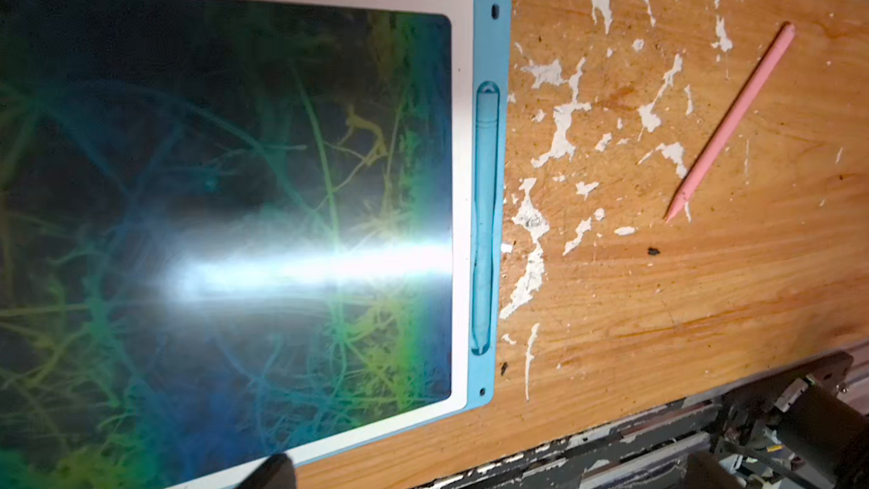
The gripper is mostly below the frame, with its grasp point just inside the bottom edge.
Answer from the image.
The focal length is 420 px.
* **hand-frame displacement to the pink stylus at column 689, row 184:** Right 12 cm, then up 1 cm, then forward 16 cm.
